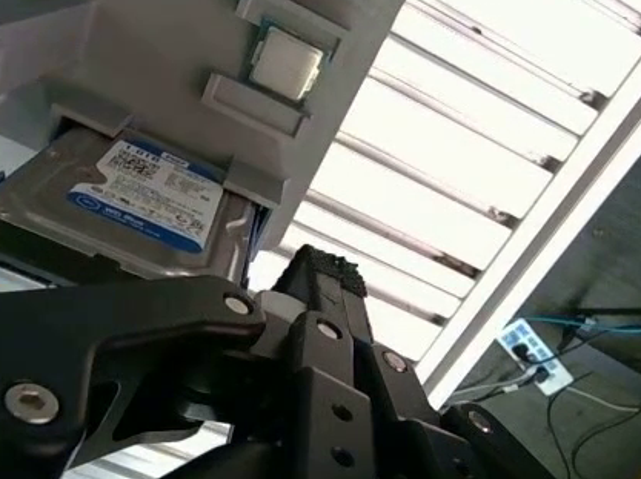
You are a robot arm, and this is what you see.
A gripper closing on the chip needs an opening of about 33 mm.
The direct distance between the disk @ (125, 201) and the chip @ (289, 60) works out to 119 mm.
